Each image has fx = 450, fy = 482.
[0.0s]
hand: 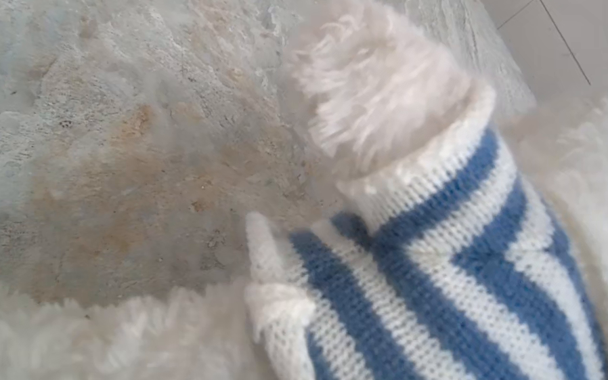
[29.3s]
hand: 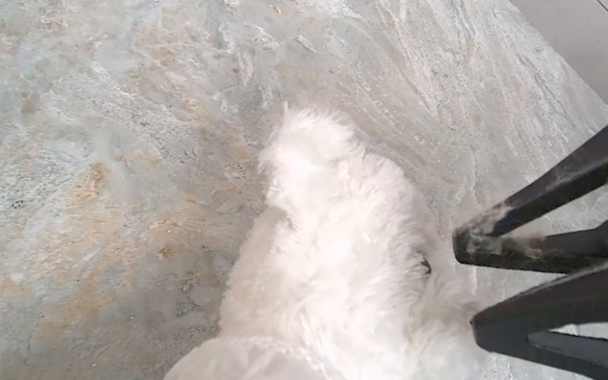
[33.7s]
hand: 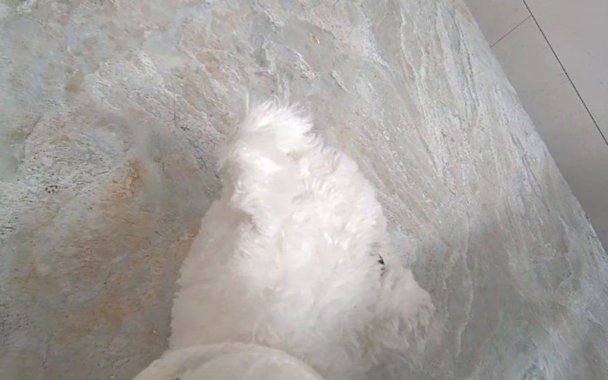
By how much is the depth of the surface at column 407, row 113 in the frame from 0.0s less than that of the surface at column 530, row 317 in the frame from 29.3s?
2.7 centimetres
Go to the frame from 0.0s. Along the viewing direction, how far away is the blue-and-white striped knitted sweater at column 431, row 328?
10.1 centimetres
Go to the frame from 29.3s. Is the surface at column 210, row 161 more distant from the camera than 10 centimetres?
yes
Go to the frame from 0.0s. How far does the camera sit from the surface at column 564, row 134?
15.7 centimetres
